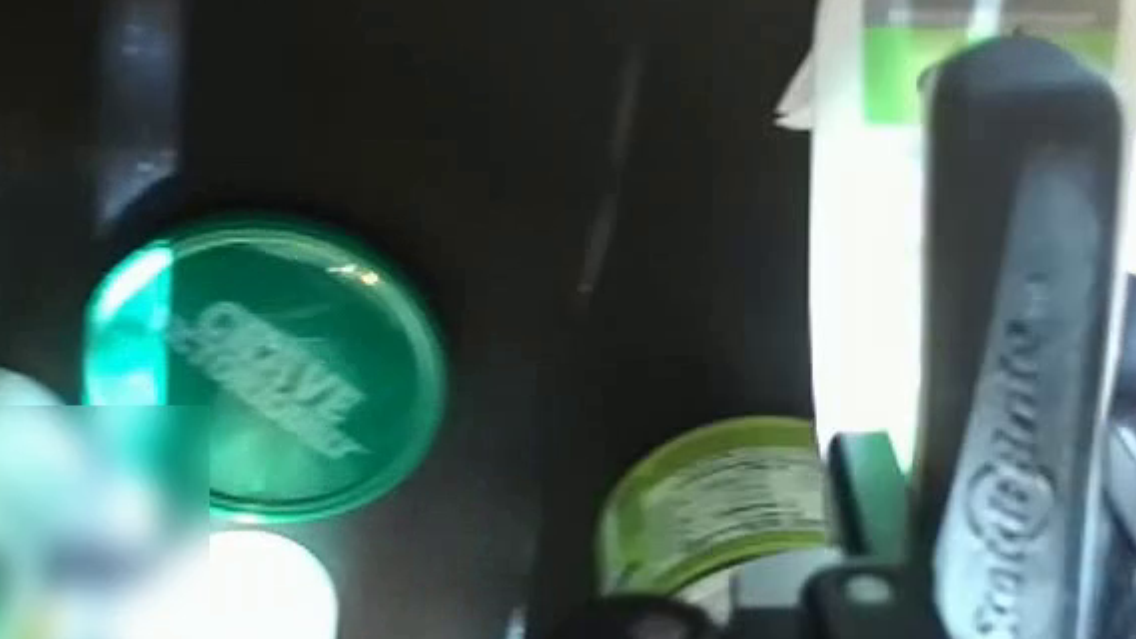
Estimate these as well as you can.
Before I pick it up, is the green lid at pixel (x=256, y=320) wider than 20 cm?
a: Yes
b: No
b
